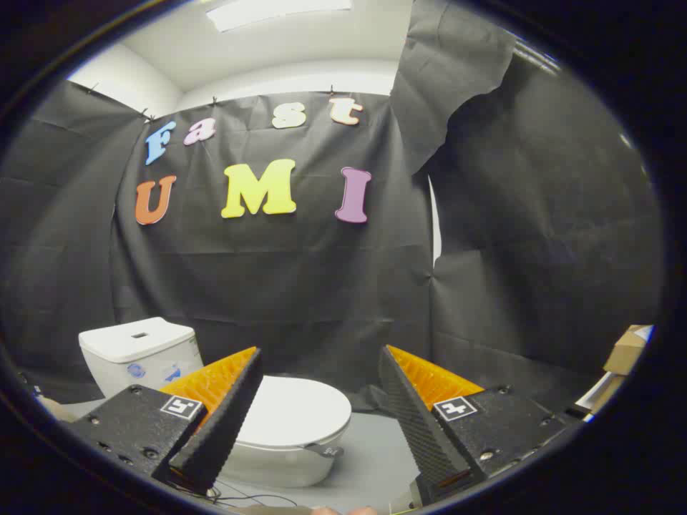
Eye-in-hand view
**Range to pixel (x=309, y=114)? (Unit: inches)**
I'd say 42.9 inches.

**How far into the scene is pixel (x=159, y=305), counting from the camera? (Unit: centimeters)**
Estimated at 101.9 centimeters.

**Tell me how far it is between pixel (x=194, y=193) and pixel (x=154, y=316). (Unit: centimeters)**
Roughly 90.1 centimeters in a straight line.

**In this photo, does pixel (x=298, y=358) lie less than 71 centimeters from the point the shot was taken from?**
no

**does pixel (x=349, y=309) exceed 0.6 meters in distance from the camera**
yes

